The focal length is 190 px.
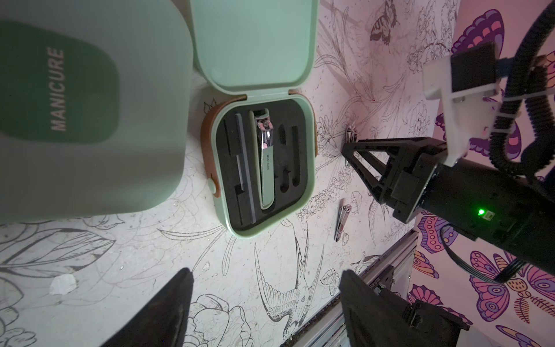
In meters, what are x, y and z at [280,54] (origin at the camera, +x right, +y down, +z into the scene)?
(0.010, -0.088, 0.158)

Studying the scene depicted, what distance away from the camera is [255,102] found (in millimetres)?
149

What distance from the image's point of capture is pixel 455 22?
0.458 meters

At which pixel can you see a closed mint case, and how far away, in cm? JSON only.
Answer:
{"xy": [90, 105], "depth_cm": 8.7}

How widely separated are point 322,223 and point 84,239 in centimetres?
24.2

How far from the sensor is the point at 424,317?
1.182 ft

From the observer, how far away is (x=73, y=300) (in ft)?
0.387

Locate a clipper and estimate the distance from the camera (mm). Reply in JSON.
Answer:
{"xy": [266, 162], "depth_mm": 167}

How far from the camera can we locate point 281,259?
230 mm

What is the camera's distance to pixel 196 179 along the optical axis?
15.0 centimetres

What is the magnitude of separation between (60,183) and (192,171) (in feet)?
0.231

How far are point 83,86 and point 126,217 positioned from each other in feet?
0.251

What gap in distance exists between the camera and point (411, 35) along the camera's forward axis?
1.079ft

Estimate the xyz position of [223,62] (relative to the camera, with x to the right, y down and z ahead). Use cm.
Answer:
(-3.0, -6.7, 12.9)

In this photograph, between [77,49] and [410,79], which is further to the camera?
[410,79]

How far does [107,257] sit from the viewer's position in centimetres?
12.5

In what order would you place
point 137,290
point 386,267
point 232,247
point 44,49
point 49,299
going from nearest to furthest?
point 44,49 < point 49,299 < point 137,290 < point 232,247 < point 386,267

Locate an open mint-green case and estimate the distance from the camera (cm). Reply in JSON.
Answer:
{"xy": [283, 208], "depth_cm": 19.6}

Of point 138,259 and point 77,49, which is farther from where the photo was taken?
point 138,259
